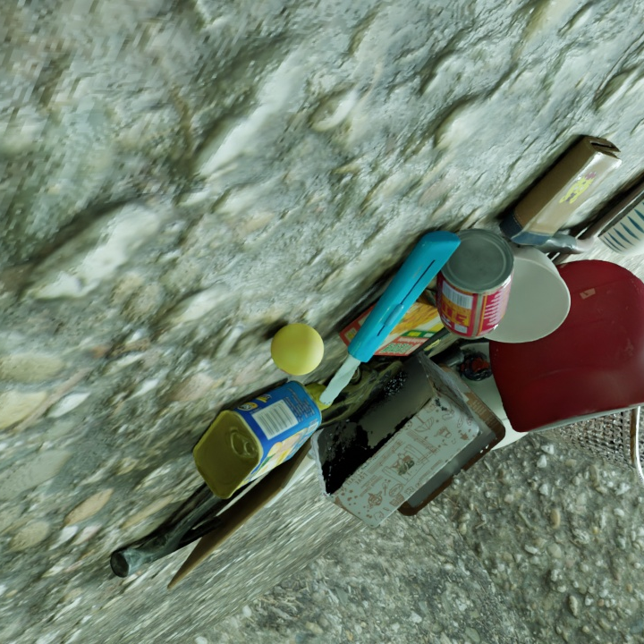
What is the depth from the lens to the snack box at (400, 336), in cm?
80.1
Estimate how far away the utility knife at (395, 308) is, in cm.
70.5
